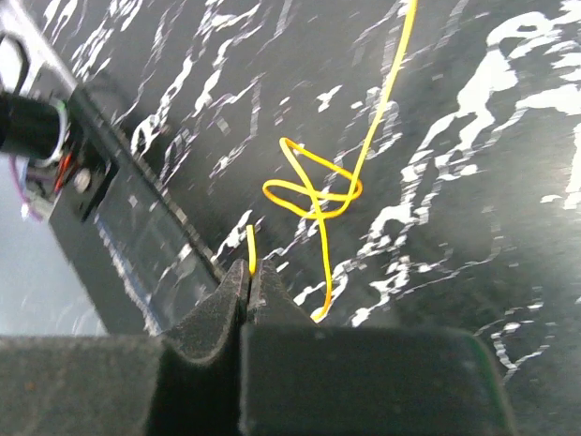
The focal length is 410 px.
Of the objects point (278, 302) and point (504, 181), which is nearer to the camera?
point (278, 302)

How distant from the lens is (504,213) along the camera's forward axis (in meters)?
0.19

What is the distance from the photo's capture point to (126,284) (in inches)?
13.06

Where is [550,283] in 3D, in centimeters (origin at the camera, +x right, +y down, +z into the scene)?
(11.0, 2.8, 17.5)

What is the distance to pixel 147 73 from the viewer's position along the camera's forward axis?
0.34m

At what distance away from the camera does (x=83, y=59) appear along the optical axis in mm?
402

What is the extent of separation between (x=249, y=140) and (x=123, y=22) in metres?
0.20

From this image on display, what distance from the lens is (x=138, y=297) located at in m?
0.32

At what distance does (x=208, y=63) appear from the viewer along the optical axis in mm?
302

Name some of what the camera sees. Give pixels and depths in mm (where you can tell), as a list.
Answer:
- yellow cable (318, 183)
- table (532, 225): 180 mm

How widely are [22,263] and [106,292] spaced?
17.0 cm

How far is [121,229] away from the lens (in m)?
0.34

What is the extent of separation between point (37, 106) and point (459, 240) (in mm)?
377

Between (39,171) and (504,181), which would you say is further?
(39,171)

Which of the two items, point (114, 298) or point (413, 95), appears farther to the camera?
point (114, 298)

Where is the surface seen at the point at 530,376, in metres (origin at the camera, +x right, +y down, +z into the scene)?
(0.103, 0.068, 0.176)

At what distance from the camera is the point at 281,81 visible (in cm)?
26.2

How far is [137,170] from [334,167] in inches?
7.33
